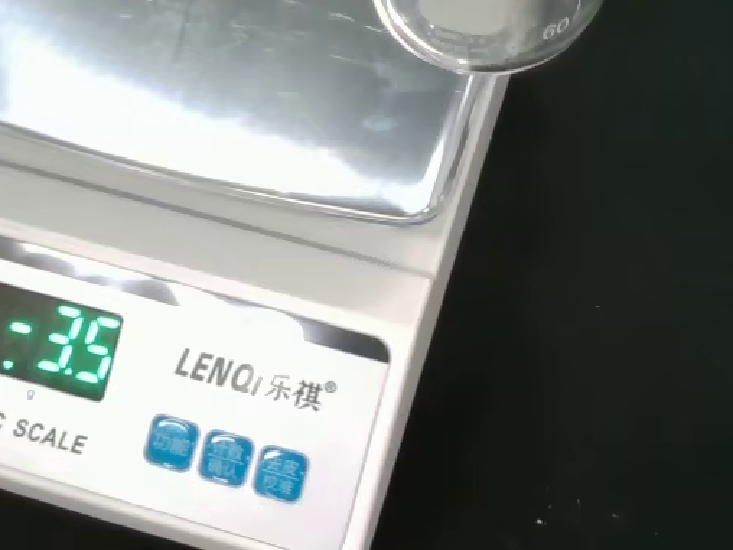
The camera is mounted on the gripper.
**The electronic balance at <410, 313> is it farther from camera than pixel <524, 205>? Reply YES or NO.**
NO

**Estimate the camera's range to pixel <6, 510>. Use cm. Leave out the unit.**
28

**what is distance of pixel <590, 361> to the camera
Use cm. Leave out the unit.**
30

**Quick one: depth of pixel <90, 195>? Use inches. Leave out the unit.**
10

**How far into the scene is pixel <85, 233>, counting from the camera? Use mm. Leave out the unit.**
261

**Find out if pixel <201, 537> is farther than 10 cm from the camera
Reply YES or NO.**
YES

